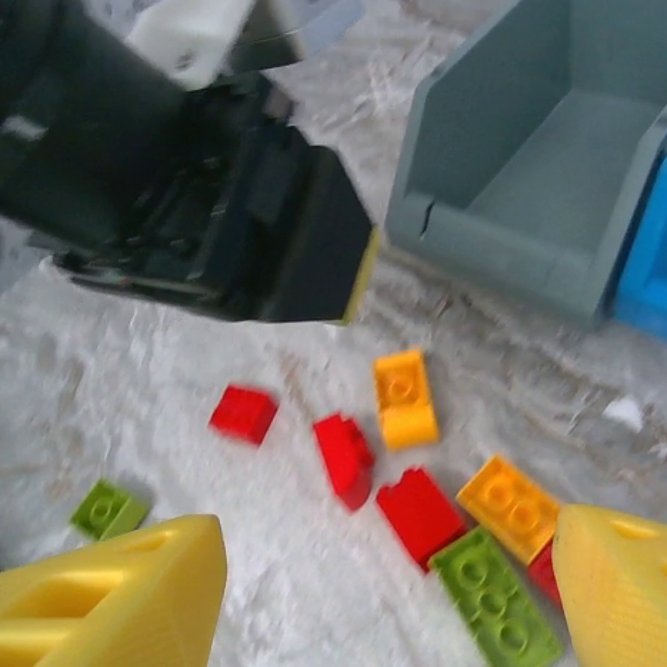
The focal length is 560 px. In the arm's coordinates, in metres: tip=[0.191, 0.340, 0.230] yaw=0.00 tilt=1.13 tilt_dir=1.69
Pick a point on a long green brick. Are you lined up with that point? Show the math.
Long green brick: pixel (494, 603)
Going straight down, the gripper lands: below the picture
Gap right in the picture ≈ -0.001 m
Gap up in the picture ≈ 0.028 m
Picture right, in the arm's axes = (cos(yaw), sin(yaw)) = (cos(0.00), sin(0.00)) = (1.000, 0.000)
Picture up, in the arm's axes = (-sin(yaw), cos(yaw)) = (0.000, 1.000)
Move = gap right × picture right + gap up × picture up = -0.001 × (1.000, 0.000) + 0.028 × (0.000, 1.000) = (-0.001, 0.028) m
New position = tip + move = (0.191, 0.340) + (-0.001, 0.028) = (0.190, 0.368) m
Distance to move = √((-0.001)² + 0.028²) = 0.028 m
Lined up (within 0.02 m)? 0.028 ≥ 0.02, so no
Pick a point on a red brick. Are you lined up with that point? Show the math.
Red brick: pixel (243, 413)
Going straight down, the gripper lands: below the picture
Gap right in the picture ≈ -0.143 m
Gap up in the picture ≈ 0.147 m
Picture right, in the arm's axes = (cos(yaw), sin(yaw)) = (cos(0.00), sin(0.00)) = (1.000, 0.000)
Picture up, in the arm's axes = (-sin(yaw), cos(yaw)) = (0.000, 1.000)
Move = gap right × picture right + gap up × picture up = -0.143 × (1.000, 0.000) + 0.147 × (0.000, 1.000) = (-0.143, 0.147) m
New position = tip + move = (0.191, 0.340) + (-0.143, 0.147) = (0.048, 0.487) m
Distance to move = √((-0.143)² + 0.147²) = 0.205 m
Lined up (within 0.02 m)? 0.205 ≥ 0.02, so no
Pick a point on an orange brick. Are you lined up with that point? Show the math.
Orange brick: pixel (406, 396)
Going straight down, the gripper lands: below the picture
Gap right in the picture ≈ -0.037 m
Gap up in the picture ≈ 0.142 m
Picture right, in the arm's axes = (cos(yaw), sin(yaw)) = (cos(0.00), sin(0.00)) = (1.000, 0.000)
Picture up, in the arm's axes = (-sin(yaw), cos(yaw)) = (0.000, 1.000)
Move = gap right × picture right + gap up × picture up = -0.037 × (1.000, 0.000) + 0.142 × (0.000, 1.000) = (-0.037, 0.142) m
New position = tip + move = (0.191, 0.340) + (-0.037, 0.142) = (0.154, 0.482) m
Distance to move = √((-0.037)² + 0.142²) = 0.147 m
Lined up (within 0.02 m)? 0.147 ≥ 0.02, so no
